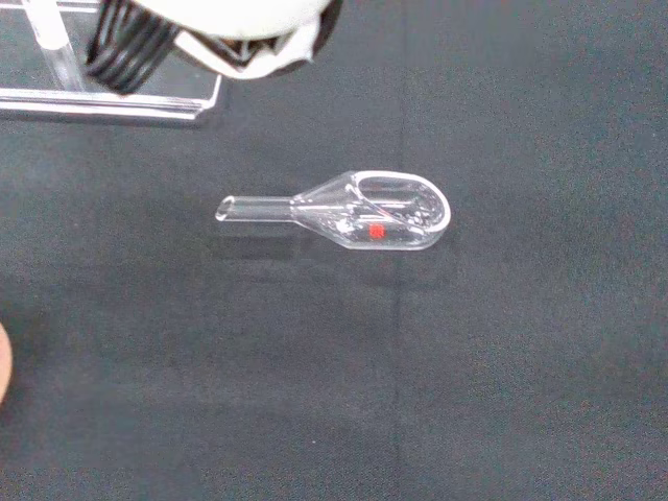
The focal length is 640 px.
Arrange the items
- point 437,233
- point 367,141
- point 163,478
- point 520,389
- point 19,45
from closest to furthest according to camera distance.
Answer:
point 163,478 < point 520,389 < point 437,233 < point 367,141 < point 19,45

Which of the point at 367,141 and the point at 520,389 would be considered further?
the point at 367,141

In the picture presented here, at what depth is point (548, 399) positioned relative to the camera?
0.844 ft

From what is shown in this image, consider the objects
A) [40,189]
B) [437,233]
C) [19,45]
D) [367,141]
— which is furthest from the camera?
[19,45]

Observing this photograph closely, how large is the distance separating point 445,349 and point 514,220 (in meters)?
0.082

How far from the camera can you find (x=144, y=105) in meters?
0.352

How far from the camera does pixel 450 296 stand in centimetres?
28.5

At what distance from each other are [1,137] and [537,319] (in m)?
0.281

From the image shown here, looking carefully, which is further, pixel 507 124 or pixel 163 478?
pixel 507 124

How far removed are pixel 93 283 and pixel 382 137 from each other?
0.540ft

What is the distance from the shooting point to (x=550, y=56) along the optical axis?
393 mm

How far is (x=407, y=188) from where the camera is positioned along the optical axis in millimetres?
302

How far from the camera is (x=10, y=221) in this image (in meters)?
0.301

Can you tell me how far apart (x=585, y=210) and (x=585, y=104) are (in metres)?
0.082

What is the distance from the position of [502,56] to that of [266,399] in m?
0.259

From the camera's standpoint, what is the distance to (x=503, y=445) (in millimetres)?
245

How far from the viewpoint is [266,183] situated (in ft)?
1.055

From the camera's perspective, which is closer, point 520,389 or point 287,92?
point 520,389

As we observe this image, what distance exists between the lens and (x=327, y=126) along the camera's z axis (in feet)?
1.143

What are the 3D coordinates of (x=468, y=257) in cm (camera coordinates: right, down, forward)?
(6.1, 0.3, 29.9)

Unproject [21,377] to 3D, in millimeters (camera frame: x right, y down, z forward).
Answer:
(-125, 50, 254)

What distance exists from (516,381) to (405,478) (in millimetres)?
62

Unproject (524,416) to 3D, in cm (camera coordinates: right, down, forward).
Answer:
(7.4, 6.5, 25.2)
